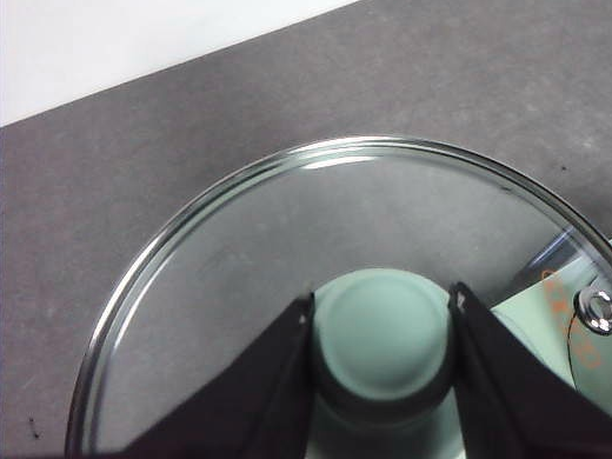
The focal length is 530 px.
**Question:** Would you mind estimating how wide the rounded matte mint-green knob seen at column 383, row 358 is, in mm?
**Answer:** The rounded matte mint-green knob seen at column 383, row 358 is approximately 26 mm in width.

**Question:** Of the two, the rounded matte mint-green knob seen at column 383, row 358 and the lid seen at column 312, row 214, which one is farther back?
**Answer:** Of the pair the rounded matte mint-green knob seen at column 383, row 358 and the lid seen at column 312, row 214, the one farther out is the lid.

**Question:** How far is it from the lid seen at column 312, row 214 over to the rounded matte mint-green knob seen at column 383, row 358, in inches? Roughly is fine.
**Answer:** A straight line from the lid seen at column 312, row 214 to the rounded matte mint-green knob seen at column 383, row 358 would be 3 in long.

